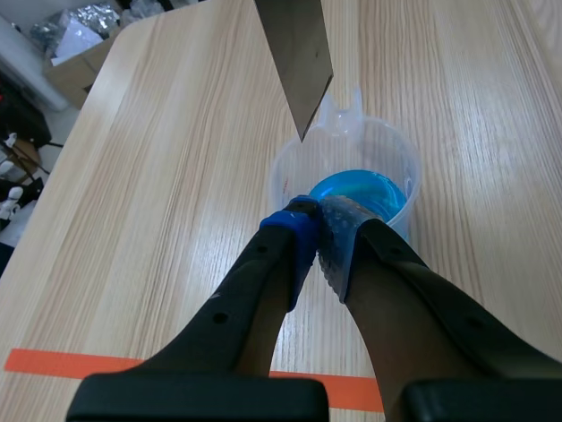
the spot at <6, 175> depth (from camera):
166.3 centimetres
the spot at <377, 278> depth (from camera):
9.1 centimetres
the spot at <510, 161> range from camera:
27.3 centimetres
nearest to cam (the spot at <264, 301>|the spot at <542, 294>):
the spot at <264, 301>
